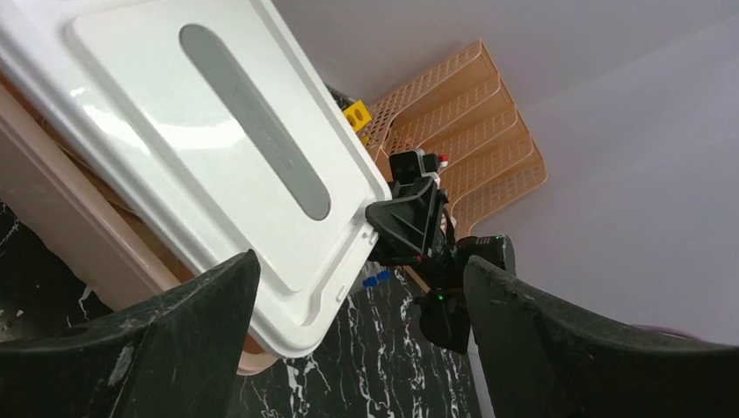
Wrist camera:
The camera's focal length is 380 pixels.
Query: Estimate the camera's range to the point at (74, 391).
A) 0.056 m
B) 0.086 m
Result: A
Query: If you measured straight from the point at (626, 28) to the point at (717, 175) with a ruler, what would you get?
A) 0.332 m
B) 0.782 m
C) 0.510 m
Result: A
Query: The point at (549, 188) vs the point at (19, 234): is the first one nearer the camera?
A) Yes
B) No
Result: B
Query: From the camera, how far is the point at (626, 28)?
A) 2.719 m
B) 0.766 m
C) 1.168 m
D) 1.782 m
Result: B
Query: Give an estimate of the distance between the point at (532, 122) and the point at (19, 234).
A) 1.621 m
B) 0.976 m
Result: B
